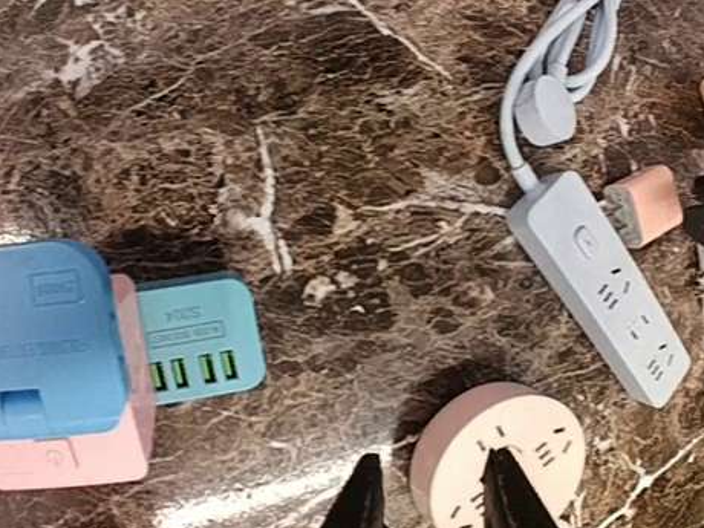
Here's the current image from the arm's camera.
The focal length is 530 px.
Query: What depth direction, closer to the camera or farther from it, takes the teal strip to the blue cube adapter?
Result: Closer.
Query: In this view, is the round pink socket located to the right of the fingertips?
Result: Yes.
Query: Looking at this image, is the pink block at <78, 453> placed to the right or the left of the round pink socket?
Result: Left.
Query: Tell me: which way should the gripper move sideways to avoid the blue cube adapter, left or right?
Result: Right.
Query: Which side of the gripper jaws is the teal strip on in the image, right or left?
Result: Left.
